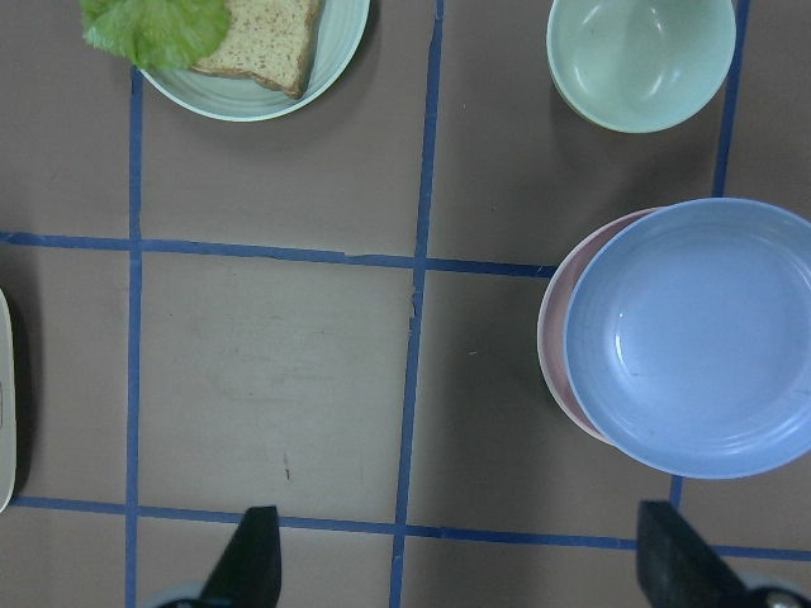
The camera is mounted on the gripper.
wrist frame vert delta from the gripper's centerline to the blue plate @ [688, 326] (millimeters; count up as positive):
15
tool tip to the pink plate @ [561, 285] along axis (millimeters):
313
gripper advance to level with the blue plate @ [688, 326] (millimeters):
264
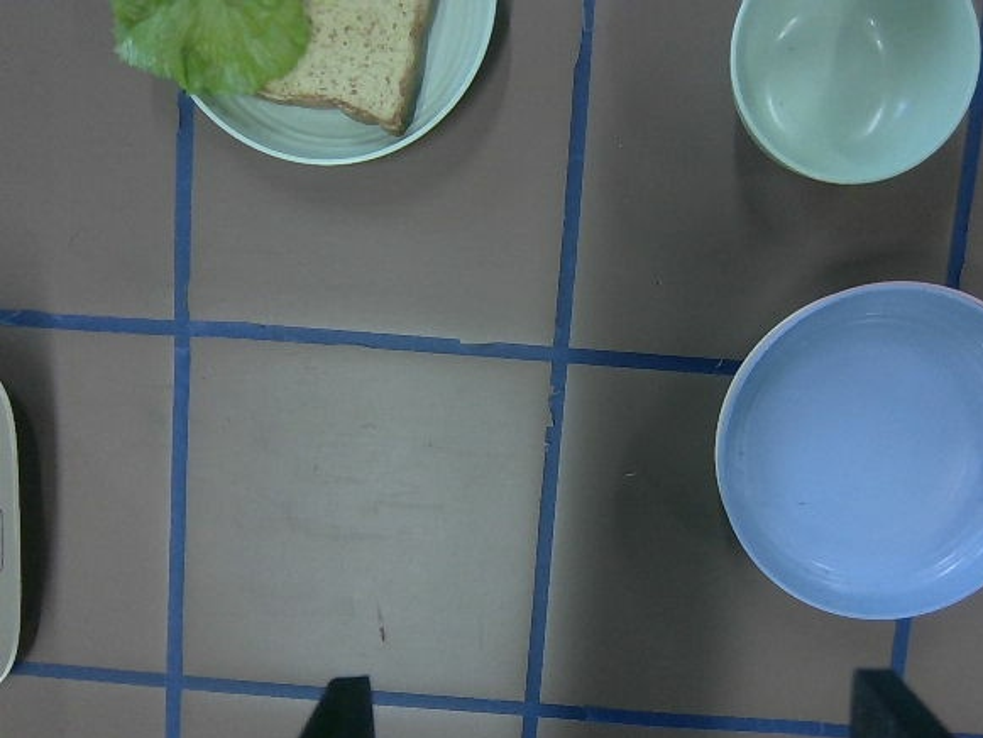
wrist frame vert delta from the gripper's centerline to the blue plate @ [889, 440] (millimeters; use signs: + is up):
1
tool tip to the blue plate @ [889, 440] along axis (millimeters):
341
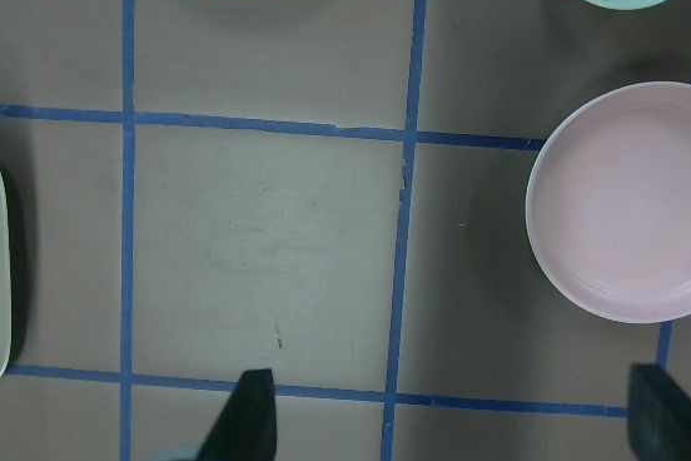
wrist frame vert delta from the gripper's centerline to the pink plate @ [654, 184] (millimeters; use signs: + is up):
10
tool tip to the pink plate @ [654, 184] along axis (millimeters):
338
